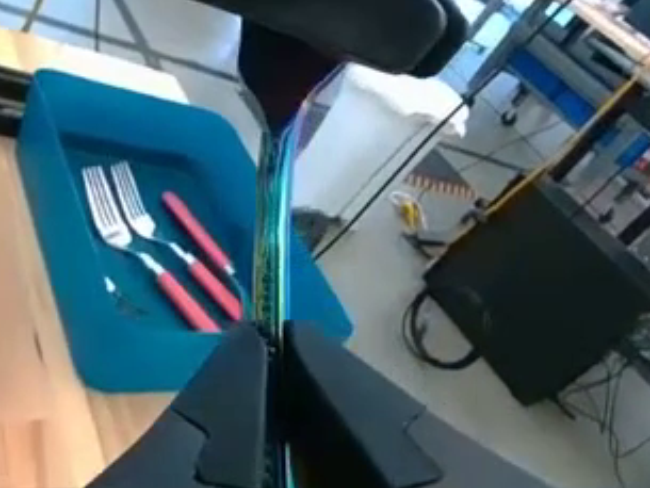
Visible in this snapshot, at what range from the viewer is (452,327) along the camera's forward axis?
2527 mm

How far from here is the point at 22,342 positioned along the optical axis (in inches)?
15.14

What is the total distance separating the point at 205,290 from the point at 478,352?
1946 millimetres

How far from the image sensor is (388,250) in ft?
9.091

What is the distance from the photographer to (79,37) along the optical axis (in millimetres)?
2552

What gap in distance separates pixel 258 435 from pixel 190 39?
3321 millimetres

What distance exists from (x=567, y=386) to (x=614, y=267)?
0.455 metres

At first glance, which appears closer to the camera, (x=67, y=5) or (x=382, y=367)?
(x=382, y=367)

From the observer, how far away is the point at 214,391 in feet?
0.254

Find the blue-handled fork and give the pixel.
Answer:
(271, 248)

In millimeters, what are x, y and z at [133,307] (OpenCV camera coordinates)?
(-131, 44, 458)

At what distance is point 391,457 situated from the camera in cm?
6.7

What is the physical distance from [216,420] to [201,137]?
0.560 meters

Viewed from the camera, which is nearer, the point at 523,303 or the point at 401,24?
the point at 401,24

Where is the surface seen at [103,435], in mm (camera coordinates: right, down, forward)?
(-124, 108, 374)

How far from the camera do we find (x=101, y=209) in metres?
0.502

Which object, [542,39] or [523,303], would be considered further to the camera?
[542,39]

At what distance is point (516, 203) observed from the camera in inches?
93.97
